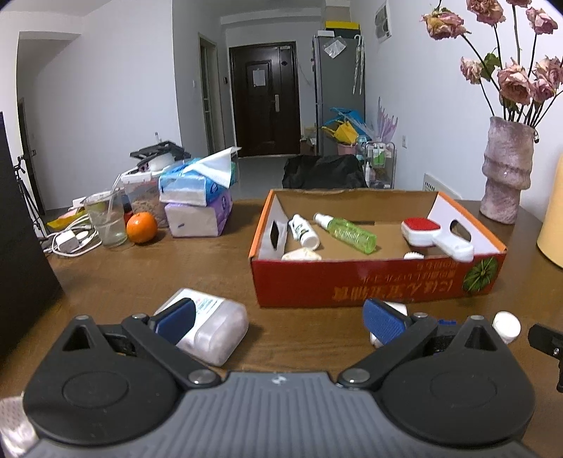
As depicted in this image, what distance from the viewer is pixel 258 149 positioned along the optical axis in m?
4.627

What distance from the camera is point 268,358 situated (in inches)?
9.49

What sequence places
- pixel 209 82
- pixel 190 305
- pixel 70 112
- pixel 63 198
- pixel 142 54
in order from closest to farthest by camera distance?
pixel 190 305
pixel 142 54
pixel 70 112
pixel 63 198
pixel 209 82

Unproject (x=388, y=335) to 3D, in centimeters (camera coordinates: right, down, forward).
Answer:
(4.9, 4.6, 10.7)

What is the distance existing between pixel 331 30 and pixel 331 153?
4.914 feet

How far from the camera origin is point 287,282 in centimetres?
28.0

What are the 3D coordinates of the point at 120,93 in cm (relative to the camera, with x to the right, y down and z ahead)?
(-175.3, -155.4, 218.6)

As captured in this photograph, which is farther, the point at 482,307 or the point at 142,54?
the point at 142,54

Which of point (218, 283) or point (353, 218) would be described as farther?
point (353, 218)

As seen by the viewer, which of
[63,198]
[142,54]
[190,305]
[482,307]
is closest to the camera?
[190,305]

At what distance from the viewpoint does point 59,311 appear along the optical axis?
0.945 feet

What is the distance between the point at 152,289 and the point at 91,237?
293 mm

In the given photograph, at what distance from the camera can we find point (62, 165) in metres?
2.541

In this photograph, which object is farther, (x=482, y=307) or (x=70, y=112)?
(x=70, y=112)

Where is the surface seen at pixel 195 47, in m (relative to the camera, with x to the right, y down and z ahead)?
(-1.066, -2.342, 2.559)

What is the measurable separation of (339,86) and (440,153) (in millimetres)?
1845

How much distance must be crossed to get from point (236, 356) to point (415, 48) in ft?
6.048

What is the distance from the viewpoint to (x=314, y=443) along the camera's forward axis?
0.124 feet

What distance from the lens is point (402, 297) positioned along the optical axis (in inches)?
11.18

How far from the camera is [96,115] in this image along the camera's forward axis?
2.279 meters

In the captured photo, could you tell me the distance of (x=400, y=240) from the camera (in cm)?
42.3

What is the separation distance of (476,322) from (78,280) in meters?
0.520

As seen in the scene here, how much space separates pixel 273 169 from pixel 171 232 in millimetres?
3387
